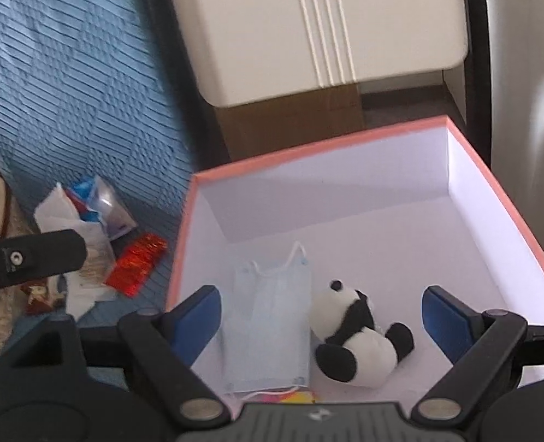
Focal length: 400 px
Query: distance from camera to the pink-rimmed white box near (490,222)?
Result: 353 millimeters
Query: Estimate depth: the light blue face mask near (266,333).
Result: 414 millimeters
Query: Which is at less depth: the small panda plush near (359,333) or the crumpled white paper bag near (96,255)?
Result: the small panda plush
Query: When you look at this photo, can you tell me which of the two, the spot at (166,166) or the spot at (523,334), is positioned farther away from the camera that took it?
Result: the spot at (166,166)
Query: Checking: how far is the spot at (290,222) from my camera right now?
Result: 514 millimeters
Query: Hey, which is nearer the camera, the spot at (193,411) or the spot at (514,4)?
Result: the spot at (193,411)
Query: Work out how far the spot at (54,87) is from the camera's viewpoint.
Result: 447 millimeters
